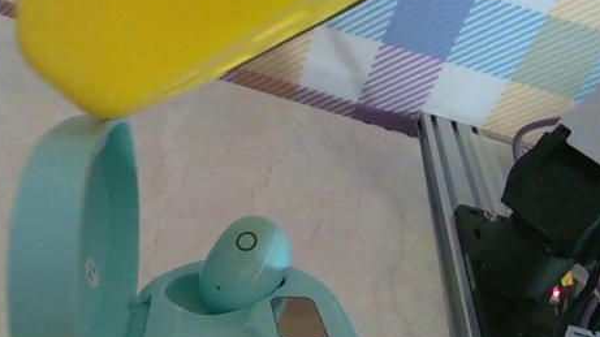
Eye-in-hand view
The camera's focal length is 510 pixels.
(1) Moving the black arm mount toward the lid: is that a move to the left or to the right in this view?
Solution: left
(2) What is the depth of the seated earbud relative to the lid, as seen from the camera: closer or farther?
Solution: farther
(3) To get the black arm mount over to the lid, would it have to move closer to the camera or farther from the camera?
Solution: closer
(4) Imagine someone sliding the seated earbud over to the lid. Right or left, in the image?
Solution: left
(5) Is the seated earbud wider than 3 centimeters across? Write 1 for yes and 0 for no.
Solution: 0
